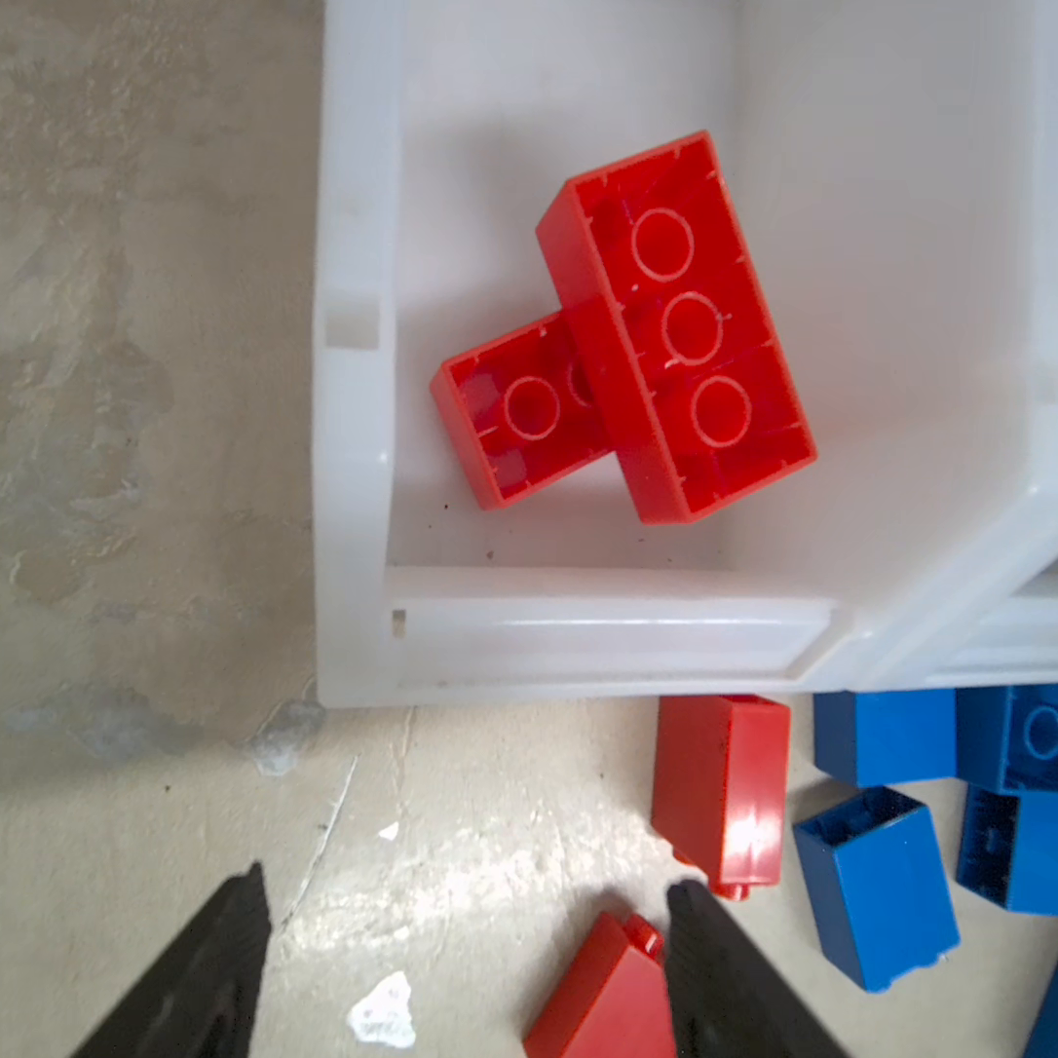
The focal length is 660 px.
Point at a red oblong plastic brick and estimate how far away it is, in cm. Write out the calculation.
Position in the image: (640, 234)
Endpoints: (585, 366), (763, 302)
Size in pixels = sqrt((763 - 585)**2 + (366 - 302)**2) = 189 px
Physical size ~ 3.6 cm
Distance from the camera = focal length * physical size / size in pixels = 660 * 3.6 / 189 = 12.6 cm
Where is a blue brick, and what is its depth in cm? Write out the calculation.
Position in the image: (867, 843)
Endpoints: (812, 906), (944, 872)
Size in pixels = sqrt((944 - 812)**2 + (906 - 872)**2) = 136 px
Physical size ~ 3.6 cm
Distance from the camera = focal length * physical size / size in pixels = 660 * 3.6 / 136 = 17.5 cm
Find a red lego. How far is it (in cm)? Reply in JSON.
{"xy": [601, 1041], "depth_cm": 15.8}
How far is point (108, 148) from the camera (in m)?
0.149
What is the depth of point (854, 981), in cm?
17.7
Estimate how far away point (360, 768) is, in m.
0.160
